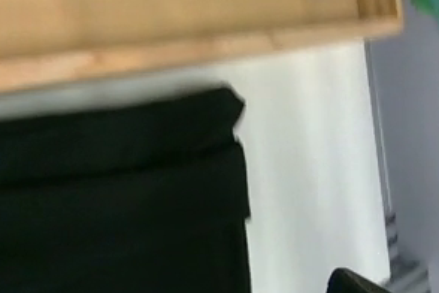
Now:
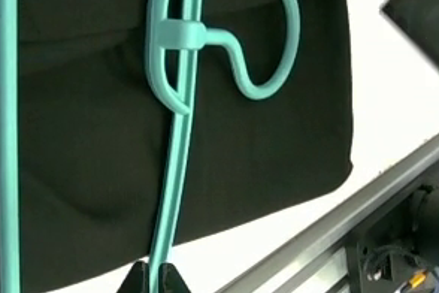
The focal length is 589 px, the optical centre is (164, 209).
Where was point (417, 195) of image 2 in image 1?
out of view
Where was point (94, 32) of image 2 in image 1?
[79, 266]
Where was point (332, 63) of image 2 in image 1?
[236, 269]
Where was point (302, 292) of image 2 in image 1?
out of view
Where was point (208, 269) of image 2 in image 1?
out of view
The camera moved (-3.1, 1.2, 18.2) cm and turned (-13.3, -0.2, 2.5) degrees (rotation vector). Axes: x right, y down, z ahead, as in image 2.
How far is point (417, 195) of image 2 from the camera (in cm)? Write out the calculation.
Same point in image 1: out of view, so can't triangulate
Depth by eye ≈ 45.9 cm
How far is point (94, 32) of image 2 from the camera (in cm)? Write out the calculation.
Same point in image 1: (79, 266)
Lens distortion: small
With the camera's turn undone = (79, 266) rotated by (13.3, 0.2, -2.5) degrees = (80, 132)
Shift in y = 132 - 32 = 100 px
Pixels from centre = 132 - 209 = -77 px
Depth = (focal length * move down - pixels from centre * move ahead) / shift = (589 * 1.2 - (-77) * 18.2) / 100 = (706.8 - (-1401.4)) / 100 = 2108.2 / 100 = 21.1 cm
